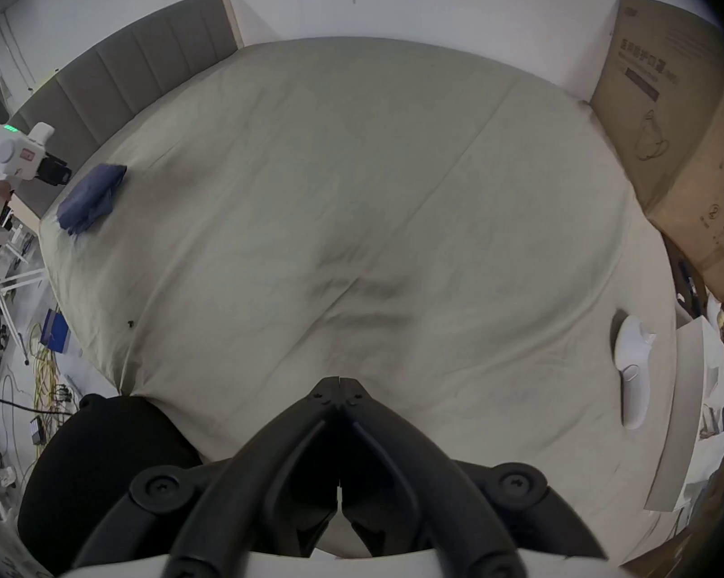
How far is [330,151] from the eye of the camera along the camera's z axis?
0.311m

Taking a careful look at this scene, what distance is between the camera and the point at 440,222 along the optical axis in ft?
0.849

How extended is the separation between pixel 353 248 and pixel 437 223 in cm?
9.4

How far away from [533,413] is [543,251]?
0.171 metres

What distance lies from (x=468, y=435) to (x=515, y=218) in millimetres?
236

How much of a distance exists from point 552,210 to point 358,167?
0.863 ft

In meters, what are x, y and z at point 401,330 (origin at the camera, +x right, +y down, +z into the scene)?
(0.034, 0.035, 0.215)

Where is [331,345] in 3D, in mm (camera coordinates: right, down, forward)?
(-25, 48, 211)

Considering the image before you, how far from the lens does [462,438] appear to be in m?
0.182

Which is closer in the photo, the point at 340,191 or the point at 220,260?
the point at 220,260

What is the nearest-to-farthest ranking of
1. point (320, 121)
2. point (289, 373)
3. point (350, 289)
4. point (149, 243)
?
point (289, 373) → point (350, 289) → point (149, 243) → point (320, 121)

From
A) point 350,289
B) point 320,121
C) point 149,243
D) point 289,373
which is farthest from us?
point 320,121

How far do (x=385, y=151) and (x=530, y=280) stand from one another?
23.8 cm

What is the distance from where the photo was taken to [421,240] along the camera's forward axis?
25.0 cm

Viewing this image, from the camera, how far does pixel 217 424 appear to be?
0.608 feet

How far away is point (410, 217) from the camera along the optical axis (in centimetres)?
26.2

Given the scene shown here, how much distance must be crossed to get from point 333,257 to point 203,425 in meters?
0.204

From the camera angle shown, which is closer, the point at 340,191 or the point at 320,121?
the point at 340,191

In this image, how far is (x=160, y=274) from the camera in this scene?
24.3cm

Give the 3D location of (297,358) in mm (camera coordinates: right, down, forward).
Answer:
(-53, 60, 207)

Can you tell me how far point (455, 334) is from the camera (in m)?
0.213

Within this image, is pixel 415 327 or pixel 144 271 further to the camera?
pixel 144 271

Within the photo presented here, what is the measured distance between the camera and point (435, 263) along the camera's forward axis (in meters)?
0.240
